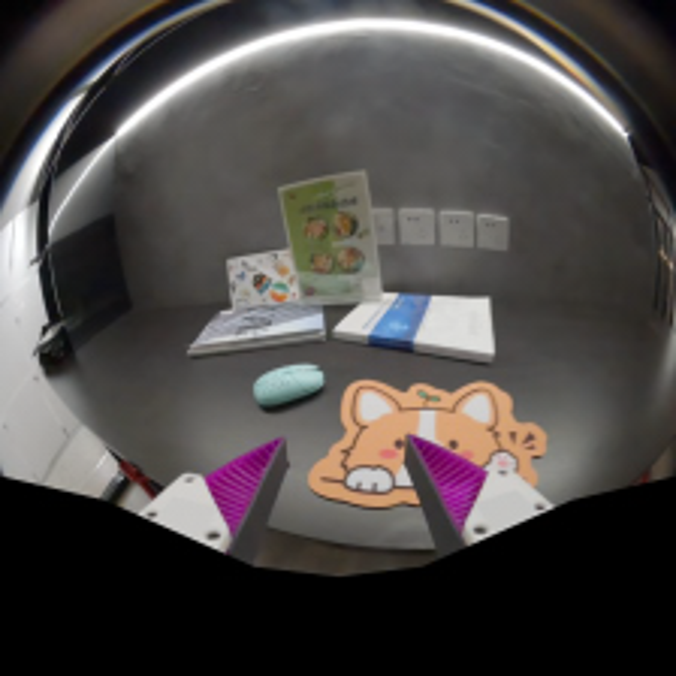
From the upright picture card at (327, 230), how far is the surface at (354, 251)? Use a full sentence. It may not be in the frame, in which case answer "skip".
From the upright picture card at (327, 230) to the surface at (354, 251) it is 80 millimetres.
How far is the surface at (345, 152) from where the picture was taken? Use a full sentence.
The distance from the camera to the surface at (345, 152) is 541 millimetres.
How far is the blue-and-white book at (417, 324) from where the picture was taken? Use a full sentence. It may not be in the frame, in which case answer "skip".
Looking through the camera, the blue-and-white book at (417, 324) is about 490 millimetres away.
Estimate the distance that separates the surface at (194, 176) and the surface at (309, 411). Use a full sentence.
Taking depth into account, the surface at (194, 176) and the surface at (309, 411) are 796 millimetres apart.
Can you see a booklet? True or false?
True.
